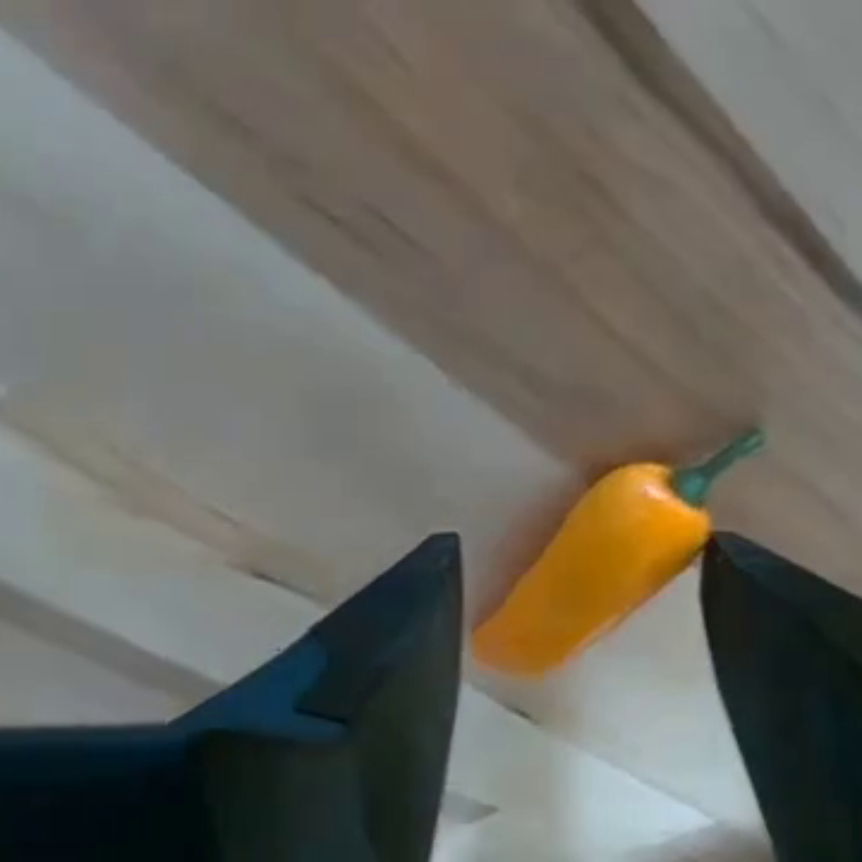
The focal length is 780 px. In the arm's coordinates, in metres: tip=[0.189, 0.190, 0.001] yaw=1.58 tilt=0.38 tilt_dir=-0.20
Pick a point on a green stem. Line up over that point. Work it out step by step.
Green stem: at (697, 480)
Going straight down, the gripper lands at: (598, 561)
Offset right in the picture ≈ 0.013 m
Offset up in the picture ≈ 0.010 m
Picture right, in the arm's axes = (cos(yaw), sin(yaw)) = (cos(1.58), sin(1.58)) = (-0.009, 1.000)
Picture up, in the arm's axes = (-sin(yaw), cos(yaw)) = (-1.000, -0.009)
Move = offset right * picture right + offset up * picture up = 0.013 * (-0.009, 1.000) + 0.010 * (-1.000, -0.009) = (-0.010, 0.013) m
New position = tip + move = (0.189, 0.190) + (-0.010, 0.013) = (0.179, 0.203) m
Length of the move = sqrt((-0.010)^2 + 0.013^2) = 0.016 m
Lined up to begin with (within 0.02 m)? 0.016 < 0.02, so yes
